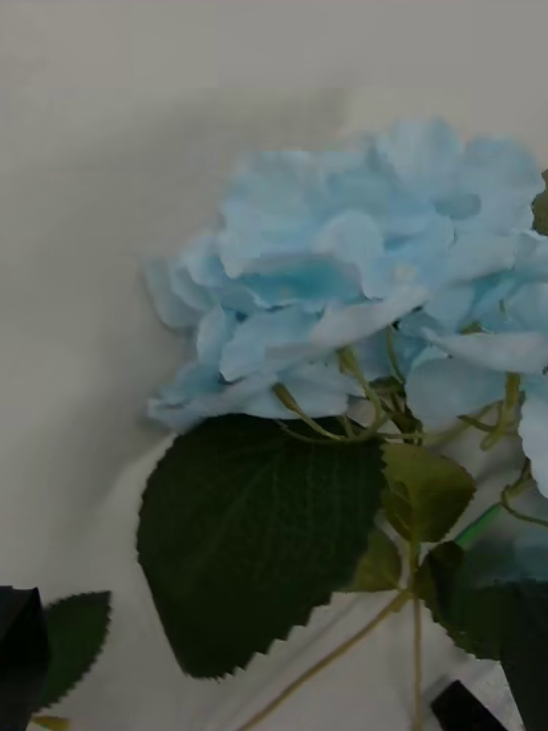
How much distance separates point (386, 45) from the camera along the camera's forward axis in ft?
0.601

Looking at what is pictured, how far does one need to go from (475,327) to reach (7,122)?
0.149 metres

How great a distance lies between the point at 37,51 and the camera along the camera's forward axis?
0.148 m

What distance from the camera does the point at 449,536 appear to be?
25.8 centimetres

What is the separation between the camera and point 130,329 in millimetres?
180

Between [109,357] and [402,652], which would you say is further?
[402,652]

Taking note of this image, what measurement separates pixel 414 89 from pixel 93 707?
0.908ft

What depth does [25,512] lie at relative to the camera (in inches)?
7.30

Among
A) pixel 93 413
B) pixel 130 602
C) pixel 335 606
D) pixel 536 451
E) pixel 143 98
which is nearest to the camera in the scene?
pixel 536 451

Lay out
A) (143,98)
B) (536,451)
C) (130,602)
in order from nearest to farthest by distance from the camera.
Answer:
(536,451), (143,98), (130,602)

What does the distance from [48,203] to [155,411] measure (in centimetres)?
7.6

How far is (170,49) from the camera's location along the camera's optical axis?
6.30 inches

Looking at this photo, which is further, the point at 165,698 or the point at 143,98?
the point at 165,698

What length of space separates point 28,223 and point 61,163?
21mm

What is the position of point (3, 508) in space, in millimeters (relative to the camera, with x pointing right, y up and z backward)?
(-94, -50, -182)

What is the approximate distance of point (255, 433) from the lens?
0.171 meters

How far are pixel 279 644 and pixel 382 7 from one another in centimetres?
26.6

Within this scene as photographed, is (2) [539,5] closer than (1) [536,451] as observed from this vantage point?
No

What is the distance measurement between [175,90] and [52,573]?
6.93 inches

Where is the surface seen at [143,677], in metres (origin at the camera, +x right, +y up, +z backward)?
(-0.054, -0.130, -0.221)

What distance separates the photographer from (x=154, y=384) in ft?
0.618

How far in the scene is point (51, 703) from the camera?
8.23 inches

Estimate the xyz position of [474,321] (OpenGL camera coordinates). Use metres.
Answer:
(0.056, 0.012, -0.144)
